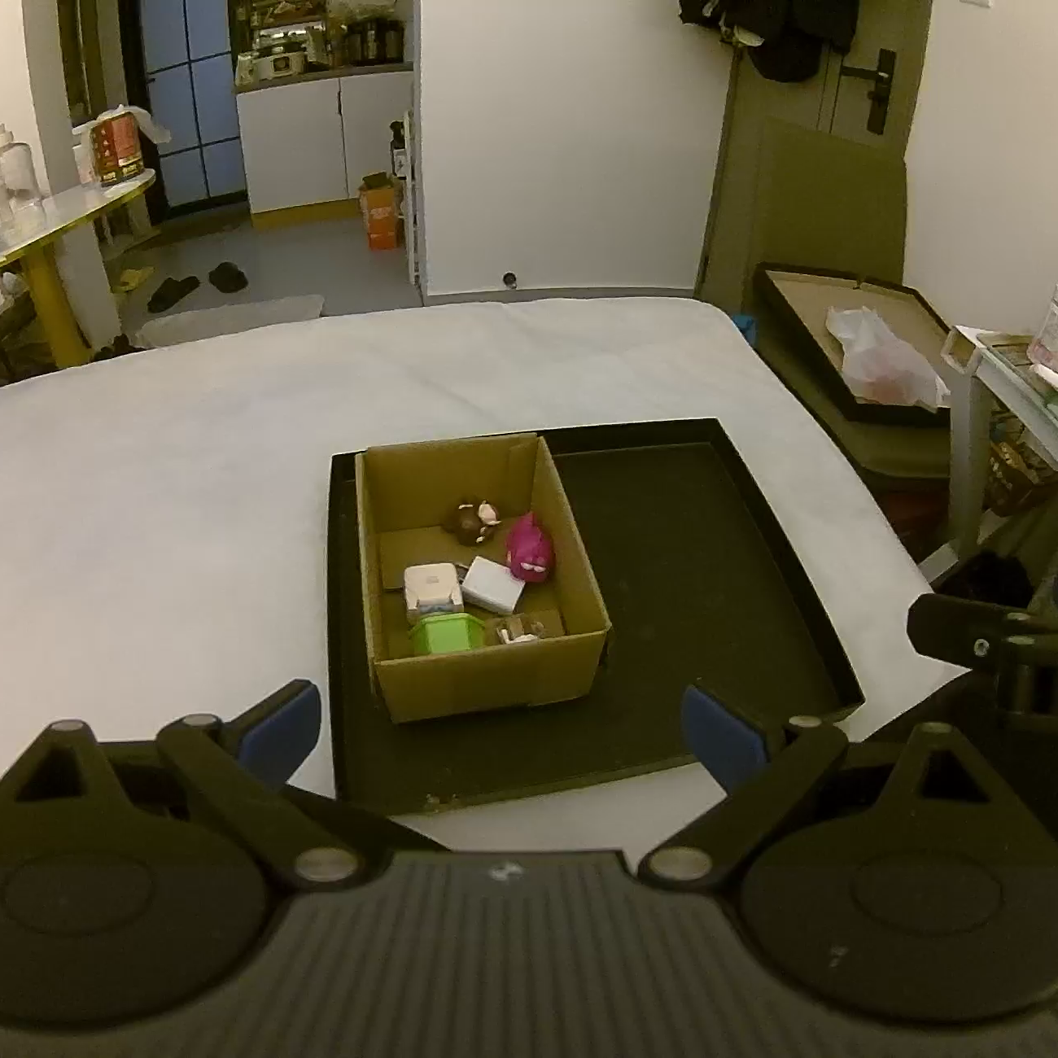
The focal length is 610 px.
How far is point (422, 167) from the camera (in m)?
1.373
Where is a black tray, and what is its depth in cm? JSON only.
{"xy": [683, 587], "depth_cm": 48.7}
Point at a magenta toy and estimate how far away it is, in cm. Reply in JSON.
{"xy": [532, 550], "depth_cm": 45.7}
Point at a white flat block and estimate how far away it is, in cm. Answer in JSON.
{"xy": [493, 585], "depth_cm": 45.6}
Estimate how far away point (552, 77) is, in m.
1.220
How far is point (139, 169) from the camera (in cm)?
81.3
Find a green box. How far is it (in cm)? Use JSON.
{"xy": [448, 633], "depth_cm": 39.0}
